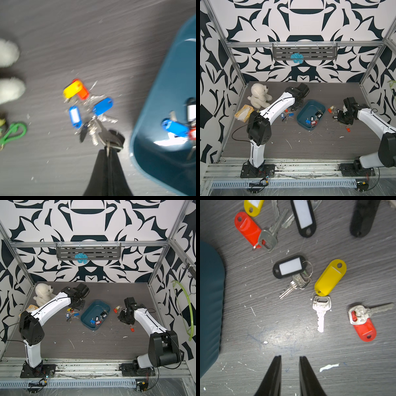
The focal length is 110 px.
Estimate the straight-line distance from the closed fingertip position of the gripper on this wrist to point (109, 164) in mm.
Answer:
23

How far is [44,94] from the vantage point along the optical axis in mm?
271

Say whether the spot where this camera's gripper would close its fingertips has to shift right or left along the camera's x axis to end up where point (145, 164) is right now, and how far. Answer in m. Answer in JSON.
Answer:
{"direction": "right", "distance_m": 0.075}

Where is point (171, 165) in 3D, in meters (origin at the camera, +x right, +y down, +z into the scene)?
(0.144, 0.122, 0.207)

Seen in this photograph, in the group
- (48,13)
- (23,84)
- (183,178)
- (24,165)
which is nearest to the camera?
(183,178)

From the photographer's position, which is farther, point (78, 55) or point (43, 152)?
point (43, 152)

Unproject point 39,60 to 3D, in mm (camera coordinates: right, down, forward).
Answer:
(-137, -83, 263)

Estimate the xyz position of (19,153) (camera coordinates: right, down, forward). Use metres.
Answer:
(-0.209, 0.139, 0.311)

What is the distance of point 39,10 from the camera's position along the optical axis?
249 mm

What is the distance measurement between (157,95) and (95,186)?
0.198 meters

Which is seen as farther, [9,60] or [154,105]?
[9,60]

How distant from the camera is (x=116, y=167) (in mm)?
71

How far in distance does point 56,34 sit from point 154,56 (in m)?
0.215

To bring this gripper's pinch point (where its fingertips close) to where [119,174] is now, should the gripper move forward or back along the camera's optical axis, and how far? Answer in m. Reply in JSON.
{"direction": "back", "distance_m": 0.031}

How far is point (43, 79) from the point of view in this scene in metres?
0.266

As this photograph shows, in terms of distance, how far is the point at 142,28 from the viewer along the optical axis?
203 millimetres

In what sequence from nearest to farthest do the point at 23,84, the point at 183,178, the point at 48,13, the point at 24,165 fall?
the point at 183,178 < the point at 48,13 < the point at 23,84 < the point at 24,165

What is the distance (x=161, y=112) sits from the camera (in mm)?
211

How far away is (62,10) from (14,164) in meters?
0.388

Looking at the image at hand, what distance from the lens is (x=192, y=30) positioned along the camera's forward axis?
0.170m

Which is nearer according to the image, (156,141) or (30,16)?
(156,141)

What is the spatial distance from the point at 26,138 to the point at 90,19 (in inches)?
12.28

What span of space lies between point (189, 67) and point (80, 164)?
0.991 feet

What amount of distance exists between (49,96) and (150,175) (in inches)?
9.82

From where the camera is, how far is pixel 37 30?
0.255 meters

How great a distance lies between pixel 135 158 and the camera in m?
0.173

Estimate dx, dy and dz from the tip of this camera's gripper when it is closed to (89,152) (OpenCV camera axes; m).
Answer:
(-0.025, 0.072, 0.165)
